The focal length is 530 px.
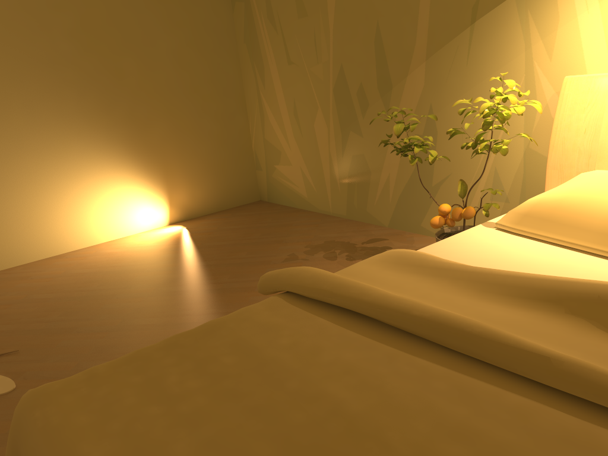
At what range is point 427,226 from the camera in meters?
3.22

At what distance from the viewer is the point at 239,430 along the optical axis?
37.9 inches

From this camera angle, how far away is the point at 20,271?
3.54m

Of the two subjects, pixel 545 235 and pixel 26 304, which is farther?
pixel 26 304

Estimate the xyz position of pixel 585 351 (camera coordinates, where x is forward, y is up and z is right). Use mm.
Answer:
(1077, -253, 575)

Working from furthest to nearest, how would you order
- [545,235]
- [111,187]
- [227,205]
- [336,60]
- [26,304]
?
1. [227,205]
2. [111,187]
3. [336,60]
4. [26,304]
5. [545,235]

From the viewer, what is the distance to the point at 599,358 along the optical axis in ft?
3.44

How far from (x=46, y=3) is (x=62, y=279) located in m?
1.87

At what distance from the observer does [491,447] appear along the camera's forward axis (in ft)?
2.76

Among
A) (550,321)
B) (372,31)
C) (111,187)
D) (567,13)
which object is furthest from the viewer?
(111,187)

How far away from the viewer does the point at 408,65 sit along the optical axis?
301 cm

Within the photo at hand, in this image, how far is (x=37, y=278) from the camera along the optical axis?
11.0 feet

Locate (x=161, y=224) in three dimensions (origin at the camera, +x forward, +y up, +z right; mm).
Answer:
(4261, 31, -1151)

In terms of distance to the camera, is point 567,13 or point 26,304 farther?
point 26,304

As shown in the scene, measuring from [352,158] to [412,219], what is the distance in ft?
2.06

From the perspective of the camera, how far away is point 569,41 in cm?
227

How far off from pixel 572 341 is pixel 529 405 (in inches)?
10.4

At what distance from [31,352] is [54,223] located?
1.67 meters

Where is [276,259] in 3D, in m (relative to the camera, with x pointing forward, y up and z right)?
(3.15, -0.19, -0.16)

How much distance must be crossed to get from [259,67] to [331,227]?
1.51 metres

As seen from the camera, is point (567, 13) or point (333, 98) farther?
point (333, 98)

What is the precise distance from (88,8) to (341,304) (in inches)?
131

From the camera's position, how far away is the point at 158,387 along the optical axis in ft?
3.73
